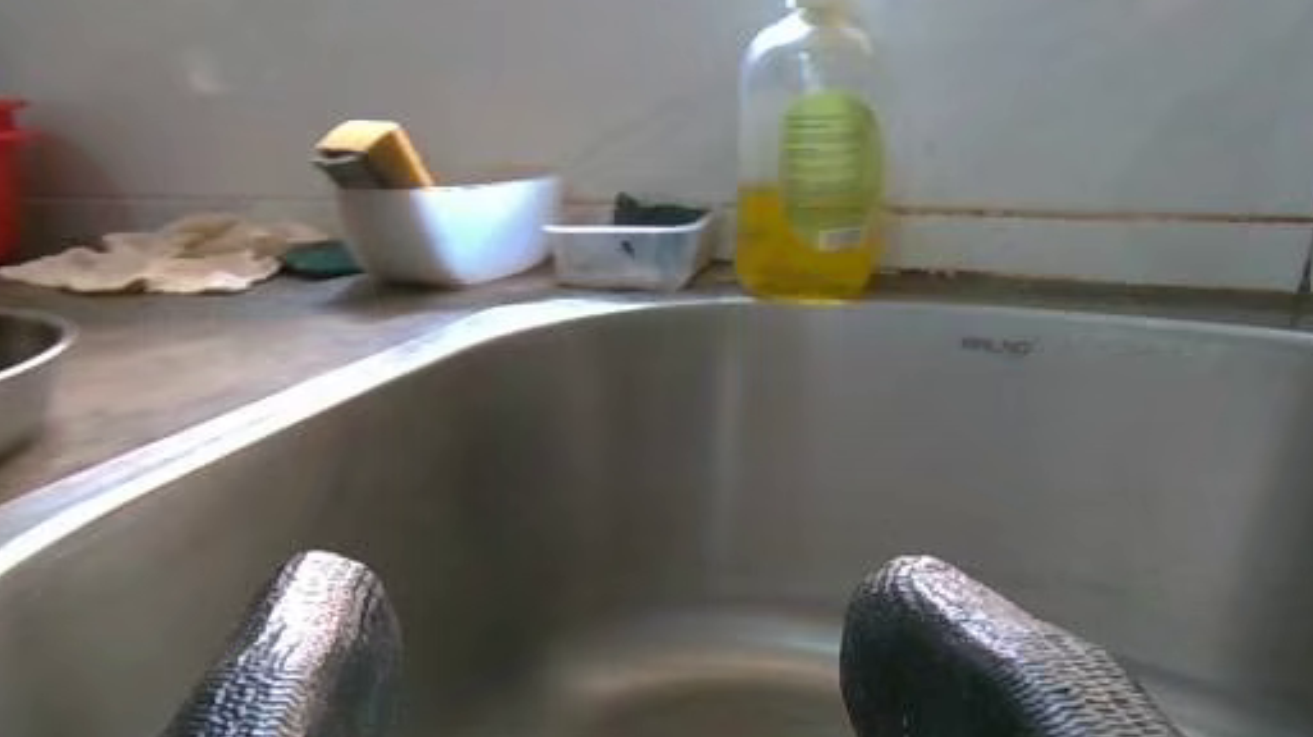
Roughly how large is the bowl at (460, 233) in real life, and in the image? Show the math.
Physical span ≈ 10.7 cm
Opposite edges: (349, 242), (543, 227)
Span in pixels = √((543 − 349)² + (242 − 227)²) = 195 px
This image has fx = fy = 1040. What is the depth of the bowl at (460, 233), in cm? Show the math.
Depth = focal length × physical span / span in pixels = 1040 × 10.7 / 195 = 57.1 cm
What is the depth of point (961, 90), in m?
0.488
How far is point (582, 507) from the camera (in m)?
0.498
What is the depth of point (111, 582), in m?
0.290
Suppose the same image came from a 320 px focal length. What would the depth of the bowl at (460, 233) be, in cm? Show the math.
Depth = focal length × physical span / span in pixels = 320 × 10.7 / 195 = 17.6 cm
